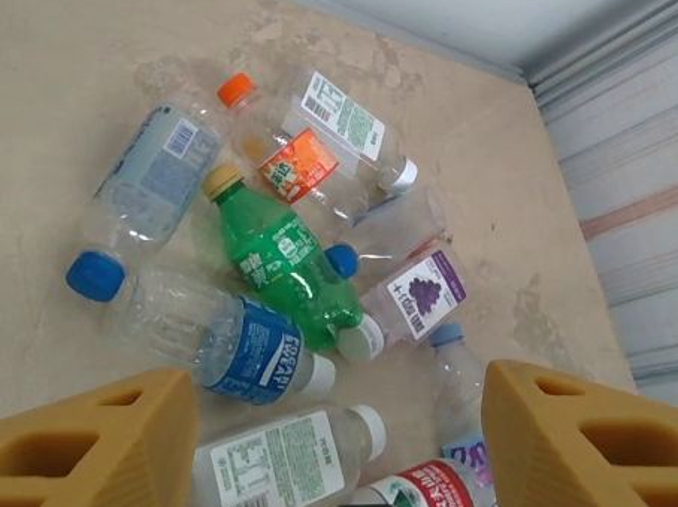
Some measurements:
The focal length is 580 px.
(1) If the gold cap at <226, 173> were pushed directly away from the white cap at <359, 343>, would it move to the left or right in the image?
Solution: left
(2) Measuring the green bottle at <269, 243>'s sideways offset from the gripper along the camera's left-to-right axis, is it negative or positive?
Solution: negative
(3) Would pushing the white cap at <359, 343> to the right, as seen from the camera, move it toward the gold cap at <226, 173>?
Solution: no
